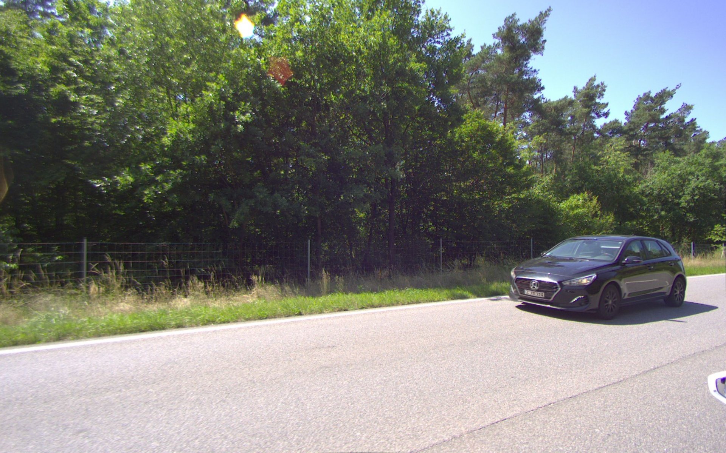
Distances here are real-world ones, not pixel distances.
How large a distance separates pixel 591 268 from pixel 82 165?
14.3 metres

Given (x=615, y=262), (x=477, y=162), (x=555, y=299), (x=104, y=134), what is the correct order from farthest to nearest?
1. (x=477, y=162)
2. (x=104, y=134)
3. (x=555, y=299)
4. (x=615, y=262)

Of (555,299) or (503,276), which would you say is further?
(503,276)

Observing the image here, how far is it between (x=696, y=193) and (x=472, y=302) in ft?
129

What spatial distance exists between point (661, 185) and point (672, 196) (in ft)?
8.95

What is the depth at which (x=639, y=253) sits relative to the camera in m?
7.87

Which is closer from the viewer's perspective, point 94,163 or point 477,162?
point 94,163

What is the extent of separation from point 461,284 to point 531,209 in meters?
11.9

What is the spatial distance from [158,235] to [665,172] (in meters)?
47.0

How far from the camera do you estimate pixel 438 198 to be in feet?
73.0

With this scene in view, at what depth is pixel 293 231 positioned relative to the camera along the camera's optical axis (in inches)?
565

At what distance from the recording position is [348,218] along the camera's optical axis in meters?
17.5

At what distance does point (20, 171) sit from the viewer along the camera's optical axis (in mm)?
11968

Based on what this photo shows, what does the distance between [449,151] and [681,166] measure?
3073 centimetres

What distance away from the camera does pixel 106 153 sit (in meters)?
12.6

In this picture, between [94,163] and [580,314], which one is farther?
[94,163]

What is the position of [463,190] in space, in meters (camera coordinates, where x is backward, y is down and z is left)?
(-22.55, -2.27, -5.93)

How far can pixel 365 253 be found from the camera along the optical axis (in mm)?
22499

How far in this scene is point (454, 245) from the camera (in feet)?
76.3

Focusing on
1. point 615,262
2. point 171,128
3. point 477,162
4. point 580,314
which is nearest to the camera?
point 580,314

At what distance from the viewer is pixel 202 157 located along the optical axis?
10713 millimetres

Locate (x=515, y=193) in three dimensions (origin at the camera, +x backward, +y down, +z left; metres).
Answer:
(-22.34, -2.07, -9.02)

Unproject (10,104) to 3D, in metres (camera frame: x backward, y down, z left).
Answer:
(-12.15, -3.91, 11.59)
